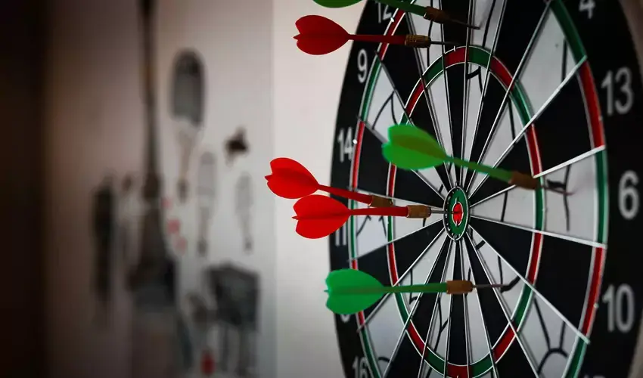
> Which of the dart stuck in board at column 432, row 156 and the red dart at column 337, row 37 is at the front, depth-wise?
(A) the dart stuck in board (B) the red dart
A
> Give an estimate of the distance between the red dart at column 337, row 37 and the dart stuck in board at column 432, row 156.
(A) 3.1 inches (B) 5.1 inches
B
